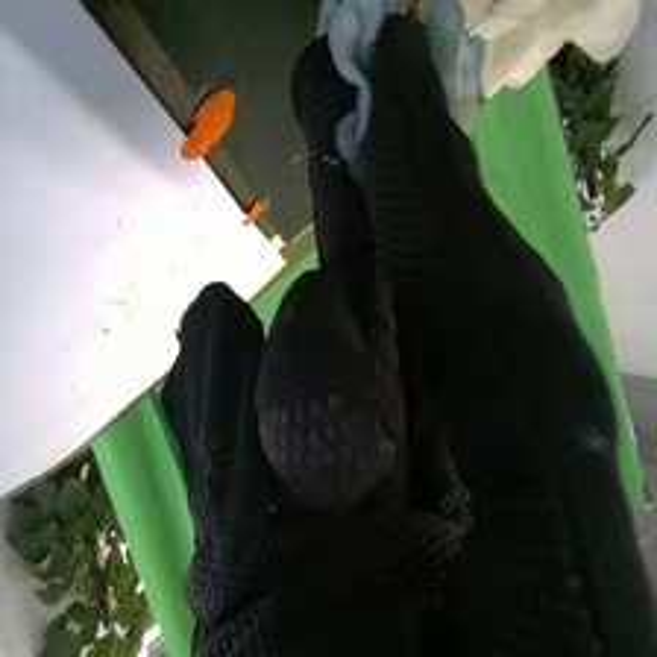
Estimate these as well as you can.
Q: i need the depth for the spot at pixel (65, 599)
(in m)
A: 2.390
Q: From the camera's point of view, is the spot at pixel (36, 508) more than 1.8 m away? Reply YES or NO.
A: YES
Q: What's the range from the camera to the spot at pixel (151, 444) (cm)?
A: 128.7
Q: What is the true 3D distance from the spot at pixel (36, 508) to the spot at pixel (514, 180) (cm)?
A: 317.6
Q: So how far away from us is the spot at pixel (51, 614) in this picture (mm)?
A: 2327
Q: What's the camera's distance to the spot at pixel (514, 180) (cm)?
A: 122.5
